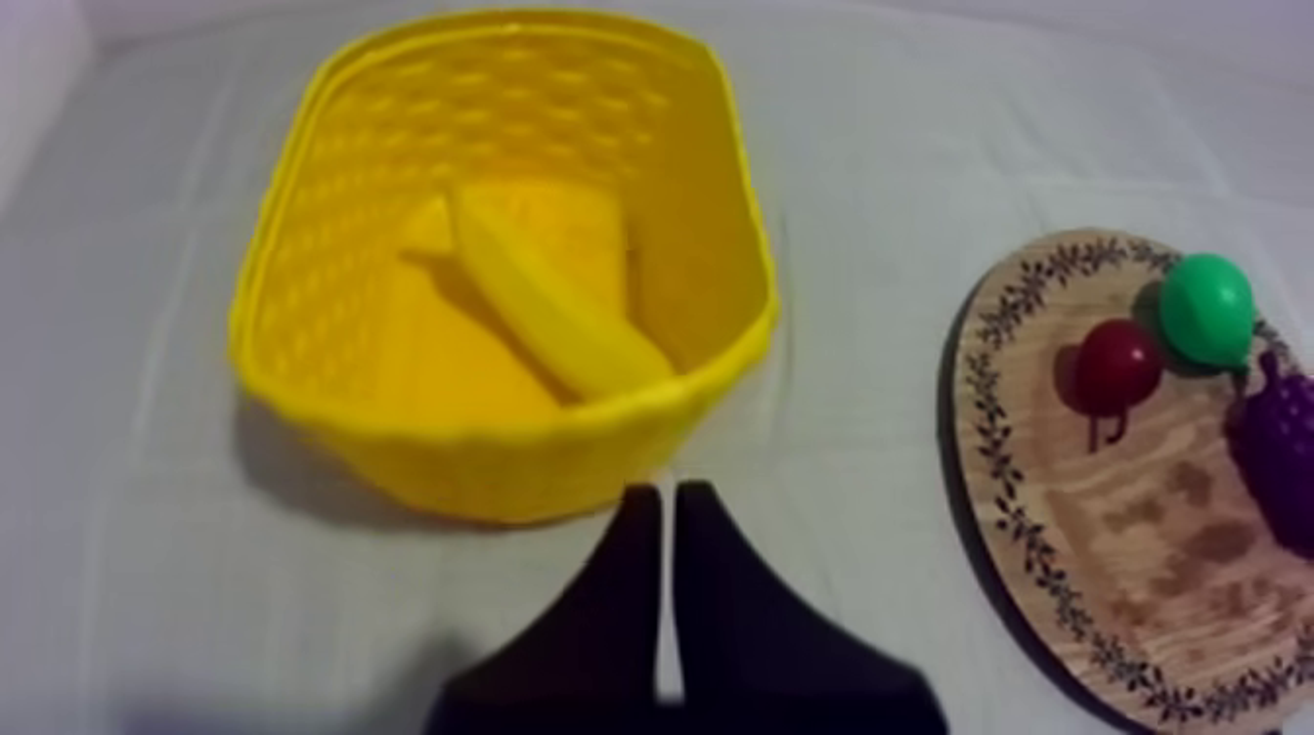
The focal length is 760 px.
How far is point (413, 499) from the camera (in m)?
0.292
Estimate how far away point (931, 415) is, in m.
0.377
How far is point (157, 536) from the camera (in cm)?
30.9
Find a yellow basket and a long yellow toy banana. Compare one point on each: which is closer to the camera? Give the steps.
Yellow basket: pixel (544, 92), depth ≈ 38.2 cm
Long yellow toy banana: pixel (599, 356), depth ≈ 33.6 cm
Comparison: 33.6 < 38.2
Answer: long yellow toy banana
